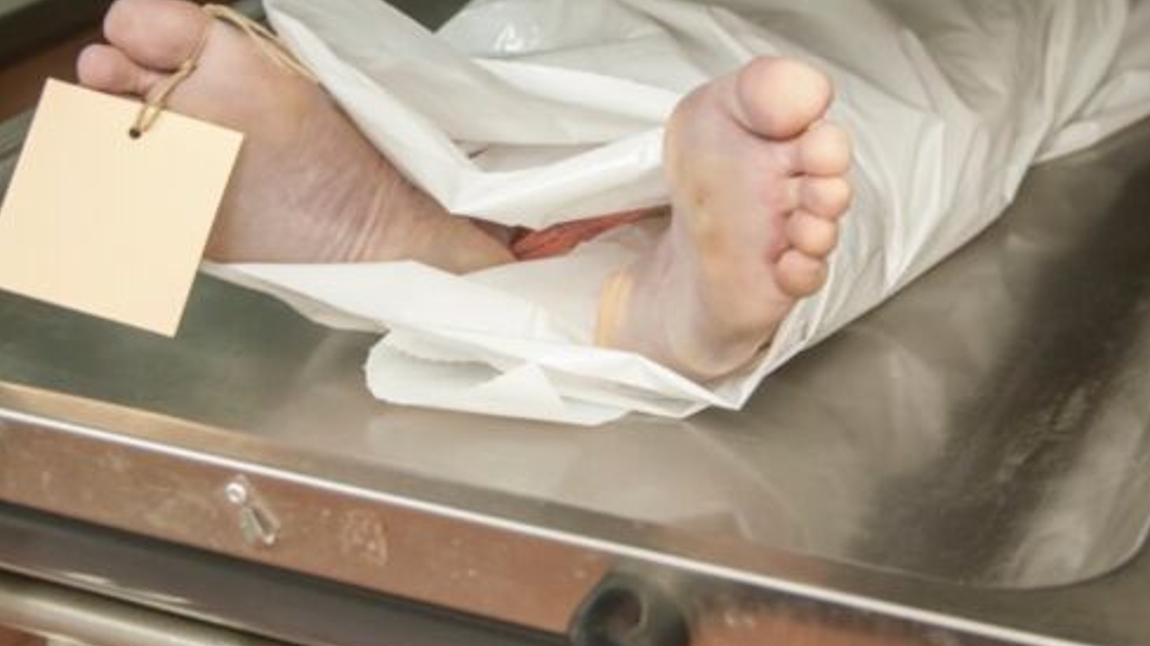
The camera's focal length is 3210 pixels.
At what distance from the camera does the beige cardboard tag near 109,208 appear? Answer in a sentence.
Answer:
From the look of it, the beige cardboard tag near 109,208 is 1.5 m from the camera.
how far away is the string on toe near 199,53 from the camera in this shot
Answer in a sentence.
Answer:
Measured from the camera, the string on toe near 199,53 is 1.5 m away.
Report the depth value at point 979,166. Answer in a sentence.
Answer:
In this image, the depth of point 979,166 is roughly 1.7 m.
How far back from the lens is point 884,178? Answer in a sentence.
Answer:
In this image, the depth of point 884,178 is roughly 1.6 m.
What's the z-distance of point 90,595 from the camera? Answer in a sentence.
Answer:
Point 90,595 lies at roughly 1.6 m from the camera.
please estimate depth for point 941,439
Answer in a sentence.
Answer:
Looking through the camera, point 941,439 is about 1.5 m away.
Give me the direct distance from point 884,178 to the beige cardboard tag near 109,208. Answer in a sentence.
Answer:
Taking depth into account, point 884,178 and the beige cardboard tag near 109,208 are 0.4 m apart.
